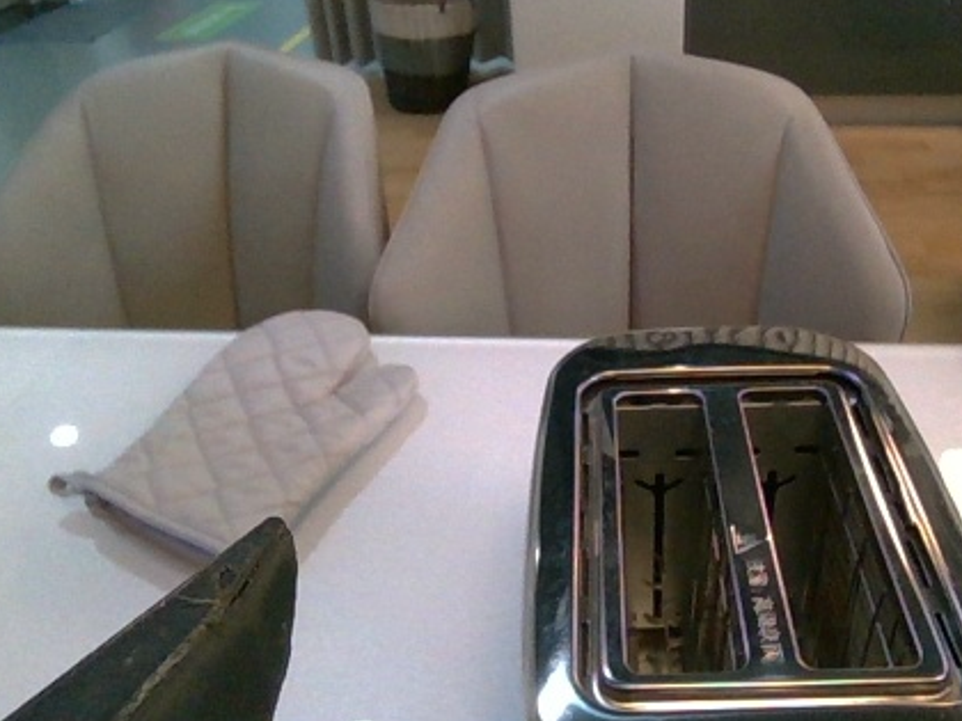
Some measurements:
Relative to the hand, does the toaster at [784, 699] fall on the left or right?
right
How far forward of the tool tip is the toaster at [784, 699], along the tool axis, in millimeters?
98
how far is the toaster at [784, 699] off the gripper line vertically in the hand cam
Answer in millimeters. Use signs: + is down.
143
